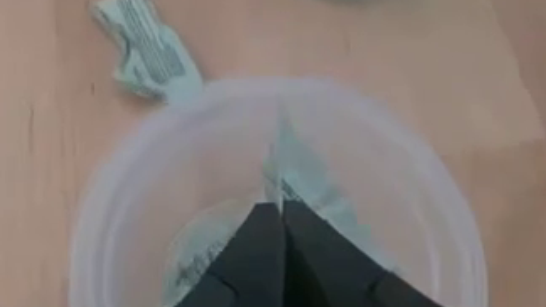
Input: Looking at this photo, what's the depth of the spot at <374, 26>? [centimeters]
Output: It's roughly 24.0 centimeters from the lens.
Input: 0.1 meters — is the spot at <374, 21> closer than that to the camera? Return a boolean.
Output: False
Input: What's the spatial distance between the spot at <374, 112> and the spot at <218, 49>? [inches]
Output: Around 3.4 inches, point to point.
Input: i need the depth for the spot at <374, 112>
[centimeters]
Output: Roughly 16.5 centimeters from the viewpoint.
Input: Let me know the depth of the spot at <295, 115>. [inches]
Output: Somewhere near 6.7 inches.
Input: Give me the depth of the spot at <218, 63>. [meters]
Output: The depth is 0.224 meters.
